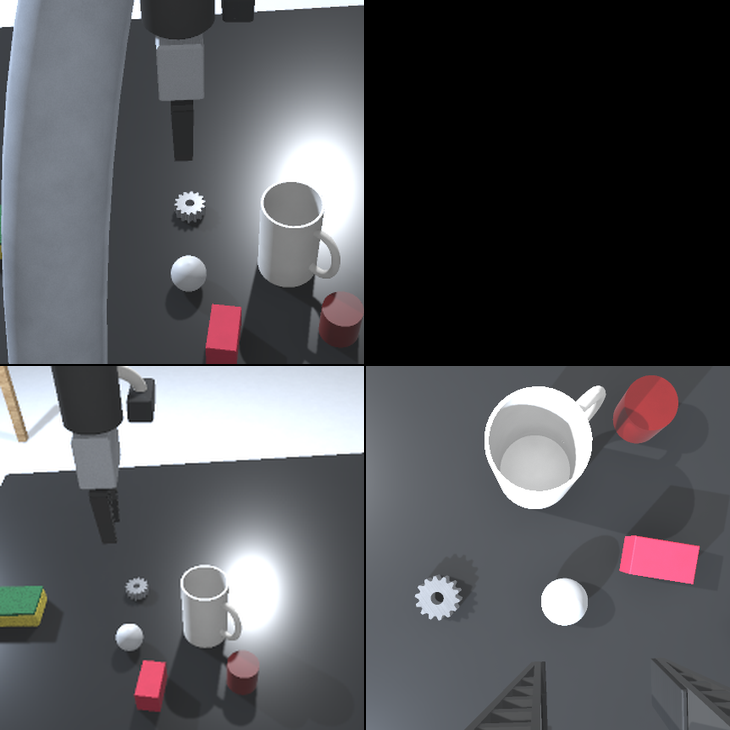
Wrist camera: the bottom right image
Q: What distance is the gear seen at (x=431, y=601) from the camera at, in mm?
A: 360
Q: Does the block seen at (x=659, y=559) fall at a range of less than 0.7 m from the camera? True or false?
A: true
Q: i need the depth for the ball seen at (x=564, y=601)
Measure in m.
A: 0.340
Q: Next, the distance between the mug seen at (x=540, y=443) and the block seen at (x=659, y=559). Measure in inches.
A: 6.0
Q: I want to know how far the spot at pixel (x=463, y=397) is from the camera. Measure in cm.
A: 37.5
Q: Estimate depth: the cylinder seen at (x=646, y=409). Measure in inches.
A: 13.3
